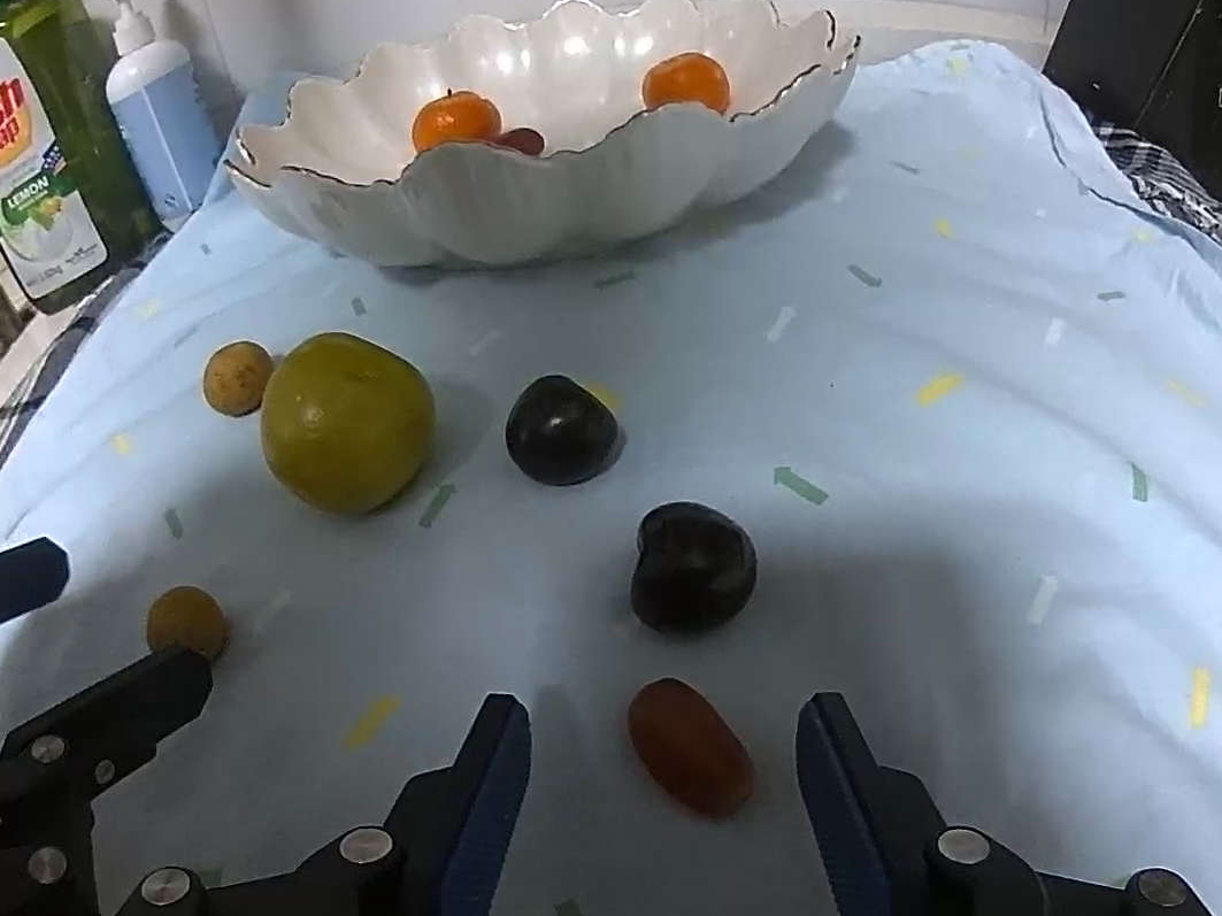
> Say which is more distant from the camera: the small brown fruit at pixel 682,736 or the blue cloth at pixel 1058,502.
The blue cloth
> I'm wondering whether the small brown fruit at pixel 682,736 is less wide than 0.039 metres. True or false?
True
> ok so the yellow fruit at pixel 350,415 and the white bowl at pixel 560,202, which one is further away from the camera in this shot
The white bowl
